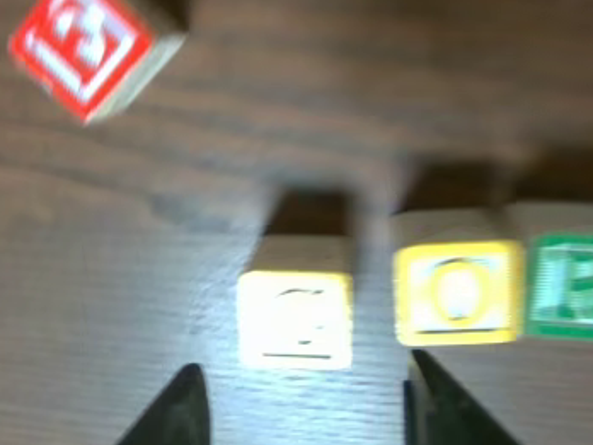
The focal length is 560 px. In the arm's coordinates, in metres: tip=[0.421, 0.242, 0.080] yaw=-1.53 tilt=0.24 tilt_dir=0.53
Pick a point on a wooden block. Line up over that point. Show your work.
Wooden block: pixel (295, 280)
Spot straight below the gripper: (318, 281)
Offset right in the picture ≈ -0.006 m
Offset up in the picture ≈ 0.000 m
Picture right, in the arm's axes = (cos(yaw), sin(yaw)) = (cos(-1.53), sin(-1.53)) = (0.041, -0.999)
Picture up, in the arm's axes = (-sin(yaw), cos(yaw)) = (0.999, 0.041)
Move = offset right × picture right + offset up × picture up = -0.006 × (0.041, -0.999) + 0.000 × (0.999, 0.041) = (0.000, 0.006) m
Goal = tip + move = (0.421, 0.242) + (0.000, 0.006) = (0.421, 0.248) m
Length of the move = √(0.000² + 0.006²) = 0.006 m
Lined up before moving (within 0.02 m)? 0.006 < 0.02, so yes
